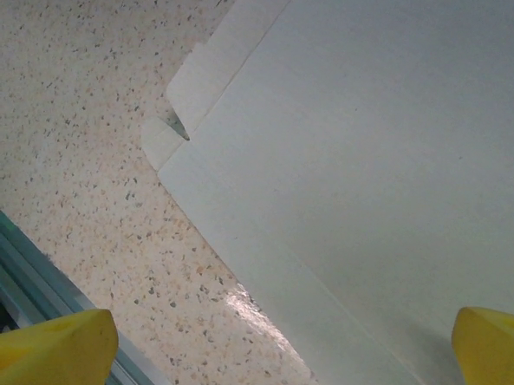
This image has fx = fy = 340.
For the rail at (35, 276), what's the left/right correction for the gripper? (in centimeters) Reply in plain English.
The left-right offset of the rail at (35, 276) with respect to the end effector is 17.5 centimetres left.

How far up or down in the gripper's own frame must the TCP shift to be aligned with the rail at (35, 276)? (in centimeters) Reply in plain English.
In the tool frame, the vertical correction needed to align with the rail at (35, 276) is 8.1 centimetres down.

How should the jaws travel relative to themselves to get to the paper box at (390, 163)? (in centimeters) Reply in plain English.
Getting the fingertips onto the paper box at (390, 163) requires moving 4.3 centimetres right, 2.6 centimetres up and 6.0 centimetres forward.

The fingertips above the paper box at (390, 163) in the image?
No.

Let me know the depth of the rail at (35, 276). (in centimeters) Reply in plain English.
Relative to the camera, the rail at (35, 276) sits at a depth of 23.8 centimetres.

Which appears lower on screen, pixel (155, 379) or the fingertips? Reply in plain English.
Pixel (155, 379) is lower in the shot.

